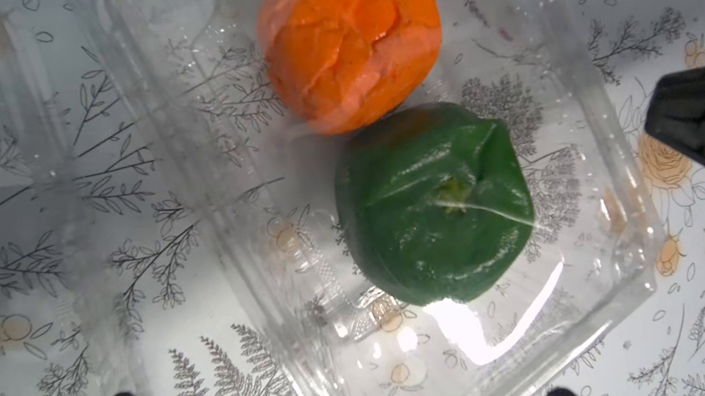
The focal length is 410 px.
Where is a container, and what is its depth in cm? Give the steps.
Pixel: (410, 379)
Edge pixels: (217, 238), (587, 60)
Apparent span = √((587 − 217)² + (238 − 60)²) = 411 px
True span ≈ 19.8 cm
Depth = focal length × true span ÷ apparent span = 410 × 19.8 ÷ 411 = 19.8 cm
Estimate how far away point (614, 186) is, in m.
0.218
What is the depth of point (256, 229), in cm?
17.4
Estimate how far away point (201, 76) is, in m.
0.167
